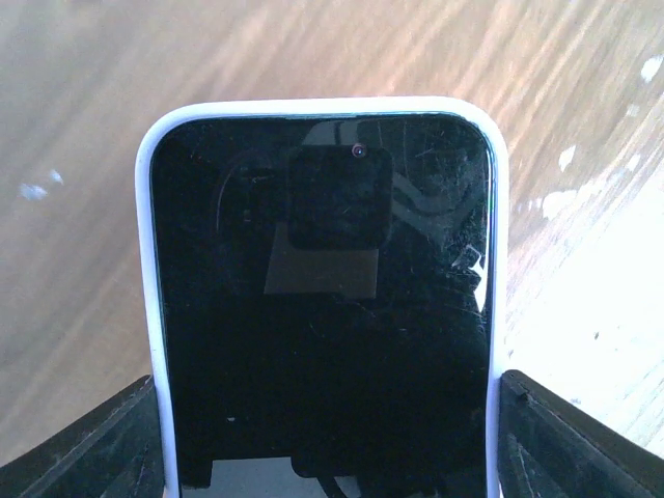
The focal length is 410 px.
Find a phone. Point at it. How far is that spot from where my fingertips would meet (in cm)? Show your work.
Where the fingertips would meet: pixel (333, 399), depth ≈ 9.5 cm
Phone: pixel (324, 238), depth ≈ 8.1 cm
Ahead = object depth − fingertip depth = 8.1 − 9.5 = -1.4 cm
Right of the fingertips ≈ -0.2 cm
Down from the fingertips ≈ -3.7 cm
Straight-line distance = √(ahead² + right² + down²) = √((-1.4)² + (-0.2)² + (-3.7)²) = 4.0 cm
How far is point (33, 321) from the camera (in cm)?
17.3
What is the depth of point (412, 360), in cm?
8.4
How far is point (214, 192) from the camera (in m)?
0.079
